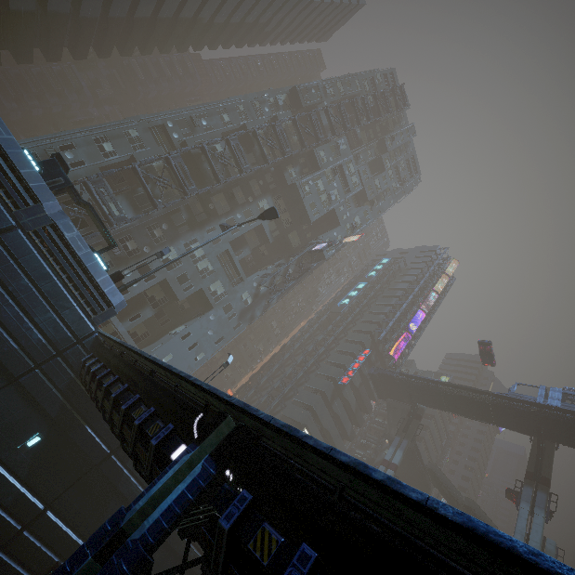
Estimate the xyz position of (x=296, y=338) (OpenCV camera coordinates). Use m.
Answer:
(1.95, 10.60, 61.76)

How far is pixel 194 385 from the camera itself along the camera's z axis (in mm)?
7481

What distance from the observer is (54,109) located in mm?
49966

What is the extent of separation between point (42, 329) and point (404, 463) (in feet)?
194

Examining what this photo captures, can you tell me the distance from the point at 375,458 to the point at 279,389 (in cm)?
2396

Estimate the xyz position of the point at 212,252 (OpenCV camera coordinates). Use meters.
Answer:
(-9.02, -4.24, 35.70)

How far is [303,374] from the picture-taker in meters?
47.7

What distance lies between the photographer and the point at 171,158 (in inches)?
1182

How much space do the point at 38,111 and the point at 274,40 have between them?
43.0 m

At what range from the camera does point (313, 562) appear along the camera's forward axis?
3501 millimetres

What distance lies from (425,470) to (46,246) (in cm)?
6153

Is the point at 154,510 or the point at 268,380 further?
the point at 268,380

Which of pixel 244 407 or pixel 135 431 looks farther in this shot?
pixel 135 431

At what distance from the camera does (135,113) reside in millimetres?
59540

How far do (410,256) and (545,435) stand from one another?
46627 millimetres

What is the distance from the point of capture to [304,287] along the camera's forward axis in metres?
79.1

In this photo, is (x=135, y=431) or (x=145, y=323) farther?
(x=145, y=323)

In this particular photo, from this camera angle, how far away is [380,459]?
5582 cm

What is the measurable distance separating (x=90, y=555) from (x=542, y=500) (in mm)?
44824

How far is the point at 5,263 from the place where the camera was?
13.4 meters

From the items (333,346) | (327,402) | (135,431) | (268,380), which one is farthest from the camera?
(333,346)

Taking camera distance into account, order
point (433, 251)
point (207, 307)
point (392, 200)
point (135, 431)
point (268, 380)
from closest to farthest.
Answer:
1. point (135, 431)
2. point (207, 307)
3. point (268, 380)
4. point (392, 200)
5. point (433, 251)

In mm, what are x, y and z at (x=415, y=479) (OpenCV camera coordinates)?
(23163, 34704, 53814)
